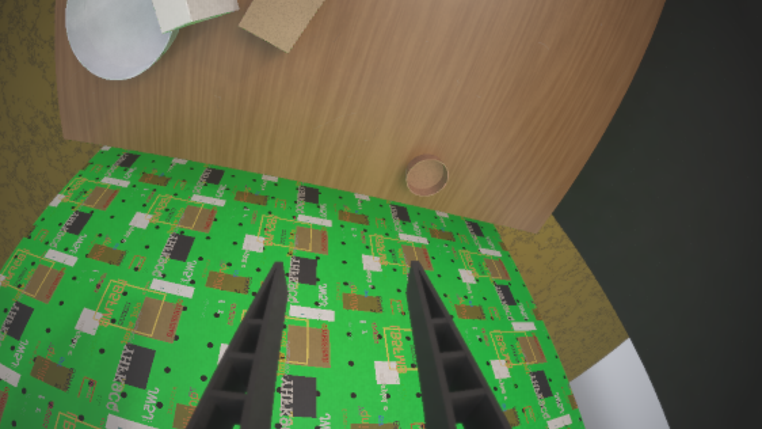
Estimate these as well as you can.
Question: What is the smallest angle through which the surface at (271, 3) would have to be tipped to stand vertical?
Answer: 90 deg.

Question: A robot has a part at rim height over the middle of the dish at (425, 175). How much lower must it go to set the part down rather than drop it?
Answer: 1.2 cm.

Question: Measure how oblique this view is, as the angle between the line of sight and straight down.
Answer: 40 deg.

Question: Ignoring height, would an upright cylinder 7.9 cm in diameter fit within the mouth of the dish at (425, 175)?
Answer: No.

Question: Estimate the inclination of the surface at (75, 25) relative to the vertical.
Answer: 8 deg.

